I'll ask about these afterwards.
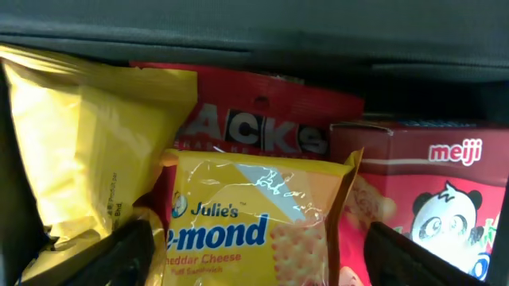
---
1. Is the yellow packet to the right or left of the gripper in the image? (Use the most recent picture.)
Left.
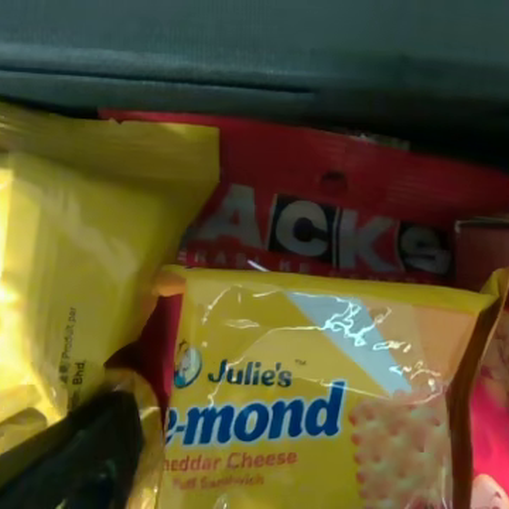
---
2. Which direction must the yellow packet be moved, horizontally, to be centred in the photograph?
Right.
